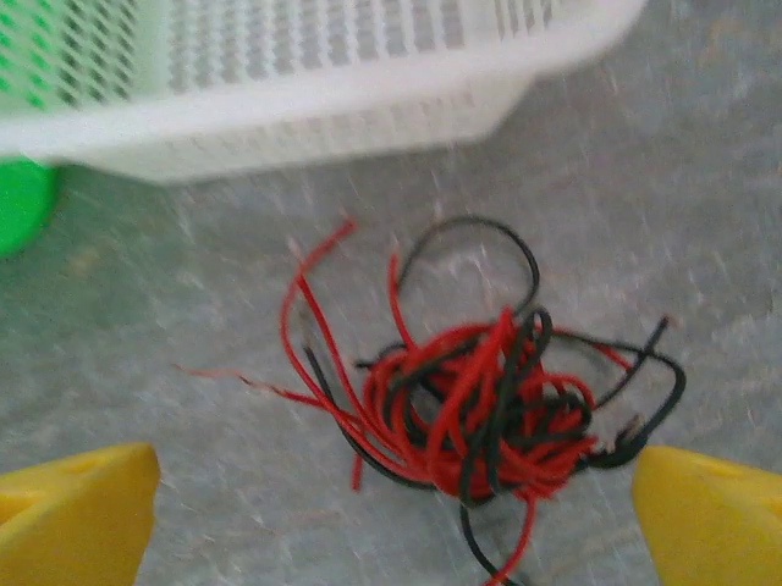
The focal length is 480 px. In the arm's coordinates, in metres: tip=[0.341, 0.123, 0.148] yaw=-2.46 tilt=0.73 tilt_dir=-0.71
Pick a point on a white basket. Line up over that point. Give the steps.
White basket: pixel (306, 109)
Going straight down, the gripper lands at: (443, 440)
Offset right in the image: about -0.030 m
Offset up in the image: about 0.099 m
Image right, in the arm's axes = (cos(yaw), sin(yaw)) = (cos(-2.46), sin(-2.46)) = (-0.777, -0.630)
Image up, in the arm's axes = (-sin(yaw), cos(yaw)) = (0.630, -0.777)
Move = offset right * image right + offset up * image up = -0.030 * (-0.777, -0.630) + 0.099 * (0.630, -0.777) = (0.086, -0.058) m
Target = tip + move = (0.341, 0.123) + (0.086, -0.058) = (0.427, 0.065) m
Length of the move = sqrt(0.086^2 + (-0.058)^2) = 0.104 m
Lined up before the move (within 0.02 m)? 0.104 >= 0.02, so no
